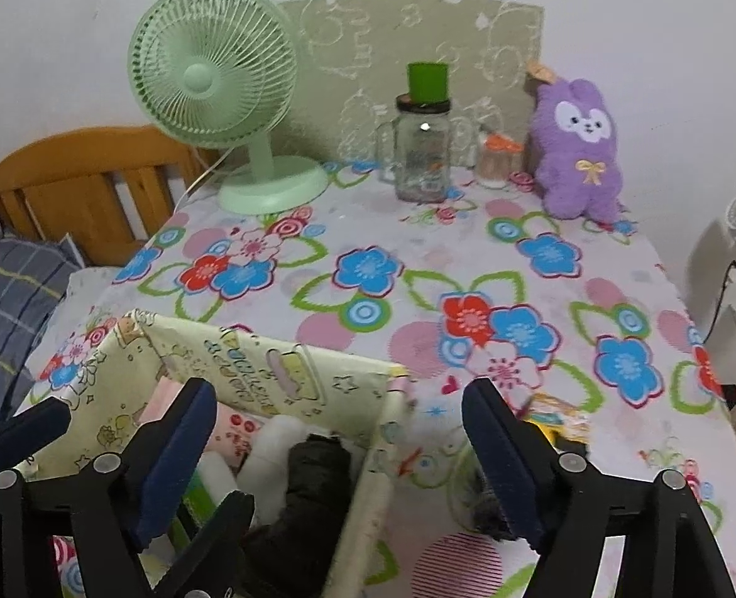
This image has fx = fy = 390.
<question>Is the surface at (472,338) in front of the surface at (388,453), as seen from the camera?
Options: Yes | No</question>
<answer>No</answer>
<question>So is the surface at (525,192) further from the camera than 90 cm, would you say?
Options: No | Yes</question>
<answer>No</answer>
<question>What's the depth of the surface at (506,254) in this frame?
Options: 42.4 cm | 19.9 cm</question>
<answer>42.4 cm</answer>
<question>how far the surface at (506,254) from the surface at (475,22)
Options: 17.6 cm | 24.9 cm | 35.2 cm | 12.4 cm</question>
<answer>35.2 cm</answer>
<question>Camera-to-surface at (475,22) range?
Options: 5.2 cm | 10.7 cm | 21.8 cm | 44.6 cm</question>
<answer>44.6 cm</answer>
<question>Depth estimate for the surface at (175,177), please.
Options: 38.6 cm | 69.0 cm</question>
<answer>69.0 cm</answer>
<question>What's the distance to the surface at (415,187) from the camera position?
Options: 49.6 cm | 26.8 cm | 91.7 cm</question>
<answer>49.6 cm</answer>
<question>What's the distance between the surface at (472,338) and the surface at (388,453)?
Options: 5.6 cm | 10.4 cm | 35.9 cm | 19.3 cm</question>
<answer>19.3 cm</answer>
